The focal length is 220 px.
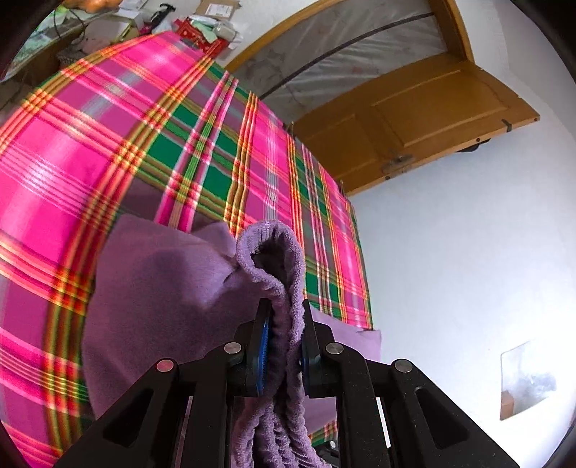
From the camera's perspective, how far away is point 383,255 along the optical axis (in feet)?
3.755

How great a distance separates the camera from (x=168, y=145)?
0.200 meters

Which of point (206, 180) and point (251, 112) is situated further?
point (251, 112)

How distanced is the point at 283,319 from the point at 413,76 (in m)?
1.881

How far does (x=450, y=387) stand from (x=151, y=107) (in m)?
1.349

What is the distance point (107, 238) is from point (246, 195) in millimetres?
186

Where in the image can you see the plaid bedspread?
(108, 144)

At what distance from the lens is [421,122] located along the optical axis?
0.932 meters

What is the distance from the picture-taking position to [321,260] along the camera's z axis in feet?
1.304

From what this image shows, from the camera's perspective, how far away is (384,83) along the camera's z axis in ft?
4.059

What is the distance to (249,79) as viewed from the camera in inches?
52.49

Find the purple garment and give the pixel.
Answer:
[162,288]

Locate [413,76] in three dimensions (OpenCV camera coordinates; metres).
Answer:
(0.937, -1.278, 1.074)

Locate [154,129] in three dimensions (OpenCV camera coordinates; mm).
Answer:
(-147, -131, 188)

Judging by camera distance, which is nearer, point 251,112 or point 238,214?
point 238,214

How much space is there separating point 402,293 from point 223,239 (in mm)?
1056

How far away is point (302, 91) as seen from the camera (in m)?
1.498

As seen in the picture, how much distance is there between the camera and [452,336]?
2.543 ft

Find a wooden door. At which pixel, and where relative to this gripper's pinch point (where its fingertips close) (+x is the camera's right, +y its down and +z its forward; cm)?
[414, 119], offset (73.4, -77.6, 83.7)

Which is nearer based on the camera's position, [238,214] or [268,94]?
[238,214]
